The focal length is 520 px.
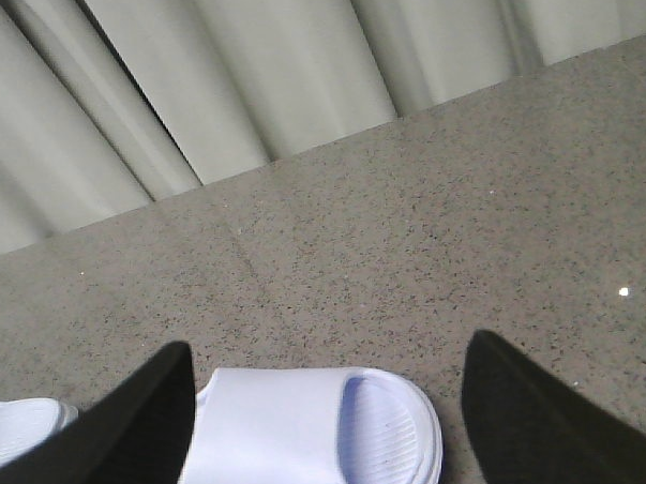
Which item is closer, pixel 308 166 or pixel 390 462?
pixel 390 462

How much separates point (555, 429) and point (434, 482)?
19.8cm

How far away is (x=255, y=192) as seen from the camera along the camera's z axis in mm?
608

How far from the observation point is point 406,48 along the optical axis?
57.9 centimetres

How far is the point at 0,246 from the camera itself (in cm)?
76.2

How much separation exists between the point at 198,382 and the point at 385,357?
5.77 inches

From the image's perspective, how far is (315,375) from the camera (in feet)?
1.00

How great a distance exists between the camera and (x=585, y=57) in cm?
54.8

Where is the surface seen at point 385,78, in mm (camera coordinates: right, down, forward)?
(72, -188, 601)

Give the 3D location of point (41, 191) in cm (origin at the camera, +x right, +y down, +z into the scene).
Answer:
(-38.4, -7.0, 72.5)

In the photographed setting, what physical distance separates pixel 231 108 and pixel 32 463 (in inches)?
23.03

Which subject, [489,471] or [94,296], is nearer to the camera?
[489,471]

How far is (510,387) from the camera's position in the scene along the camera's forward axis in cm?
9.0

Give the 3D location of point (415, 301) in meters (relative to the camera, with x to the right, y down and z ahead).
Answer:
(0.066, 0.043, 0.375)

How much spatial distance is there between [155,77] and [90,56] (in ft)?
0.24

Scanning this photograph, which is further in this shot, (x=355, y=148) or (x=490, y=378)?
(x=355, y=148)

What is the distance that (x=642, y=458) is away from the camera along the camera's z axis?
6.7 cm

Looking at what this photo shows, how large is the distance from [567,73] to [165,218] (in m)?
0.48

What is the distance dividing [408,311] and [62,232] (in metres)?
0.57

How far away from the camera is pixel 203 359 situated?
0.42 metres

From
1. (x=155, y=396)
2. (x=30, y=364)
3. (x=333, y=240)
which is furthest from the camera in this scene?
(x=30, y=364)

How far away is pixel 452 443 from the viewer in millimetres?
287

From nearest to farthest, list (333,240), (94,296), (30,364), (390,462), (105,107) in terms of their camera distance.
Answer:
1. (390,462)
2. (333,240)
3. (30,364)
4. (94,296)
5. (105,107)
